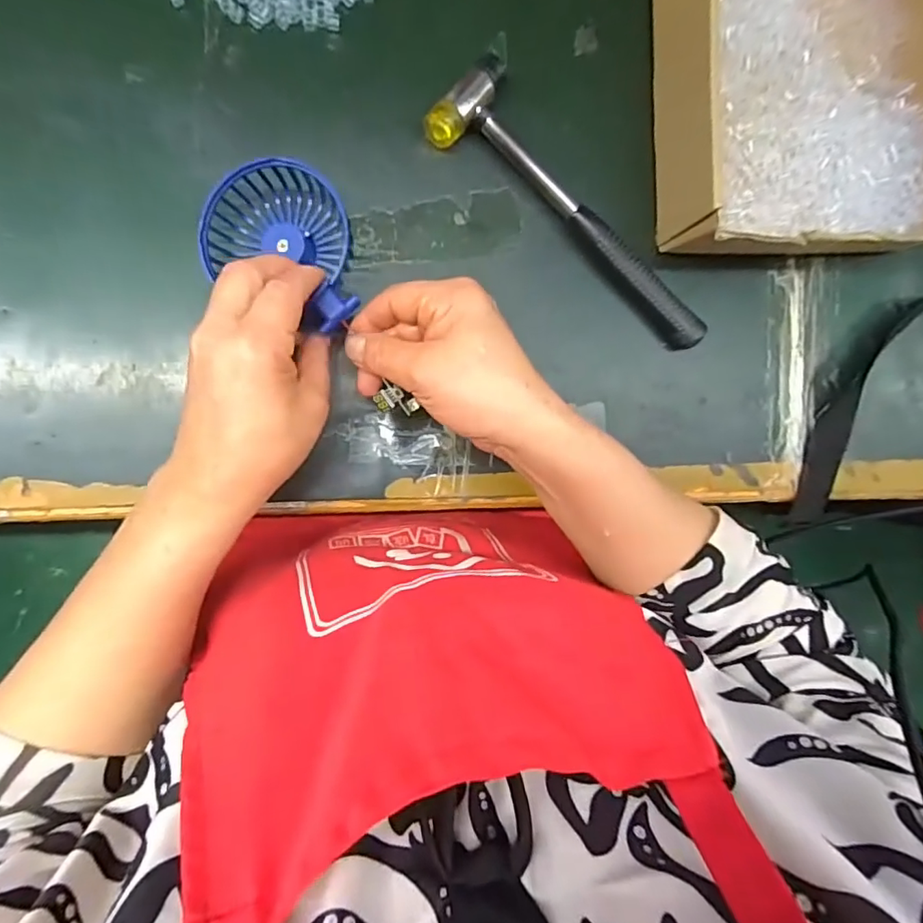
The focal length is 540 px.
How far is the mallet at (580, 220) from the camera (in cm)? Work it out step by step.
Endpoints: (465, 73), (675, 350)
Physical span ≈ 23.9 cm
Span in the image = √((675 - 465)² + (350 - 73)²) = 348 px
Distance = focal length · physical span / span in the image = 540 · 23.9 / 348 = 37.1 cm
